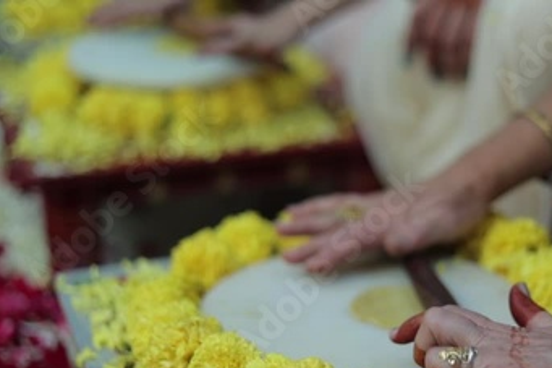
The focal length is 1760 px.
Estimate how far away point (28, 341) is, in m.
1.495
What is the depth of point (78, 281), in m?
1.487
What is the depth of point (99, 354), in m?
1.355
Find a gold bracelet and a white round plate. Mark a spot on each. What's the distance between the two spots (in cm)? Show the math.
Gold bracelet: pixel (547, 132), depth ≈ 146.4 cm
White round plate: pixel (329, 313), depth ≈ 136.0 cm
Offset in the image plane ≈ 23.2 cm
Depth offset = 146.4 - 136.0 = 10.4 cm
Distance = √(offset in the image plane² + depth offset²) = √(23.2² + 10.4²) = 25.4 cm
